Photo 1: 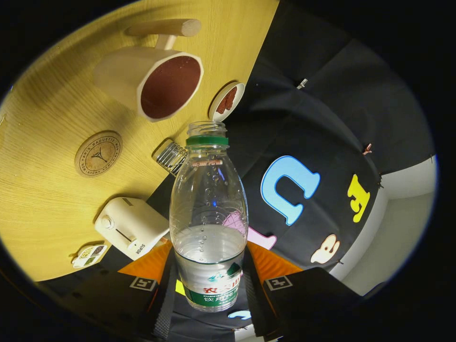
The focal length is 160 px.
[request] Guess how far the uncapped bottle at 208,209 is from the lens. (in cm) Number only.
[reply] 9.5
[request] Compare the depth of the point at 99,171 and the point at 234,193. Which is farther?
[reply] point at 99,171
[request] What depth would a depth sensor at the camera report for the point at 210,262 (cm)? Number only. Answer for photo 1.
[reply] 8.9
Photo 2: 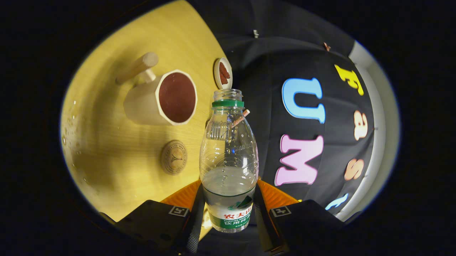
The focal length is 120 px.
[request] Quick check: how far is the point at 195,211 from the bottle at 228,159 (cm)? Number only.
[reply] 6.1
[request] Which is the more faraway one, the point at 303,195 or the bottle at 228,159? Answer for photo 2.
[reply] point at 303,195
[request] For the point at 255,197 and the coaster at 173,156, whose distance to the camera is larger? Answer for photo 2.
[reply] coaster at 173,156
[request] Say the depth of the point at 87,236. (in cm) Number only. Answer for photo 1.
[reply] 25.6
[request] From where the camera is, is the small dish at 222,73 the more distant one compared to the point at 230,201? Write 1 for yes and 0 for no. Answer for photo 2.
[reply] 1
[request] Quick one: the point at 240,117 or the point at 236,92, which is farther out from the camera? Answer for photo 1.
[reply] point at 240,117
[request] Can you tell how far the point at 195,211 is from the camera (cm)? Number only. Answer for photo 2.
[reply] 7.0
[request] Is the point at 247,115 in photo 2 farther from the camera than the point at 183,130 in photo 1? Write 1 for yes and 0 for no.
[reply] 1
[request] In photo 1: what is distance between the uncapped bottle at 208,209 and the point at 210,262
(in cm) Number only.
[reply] 4.5
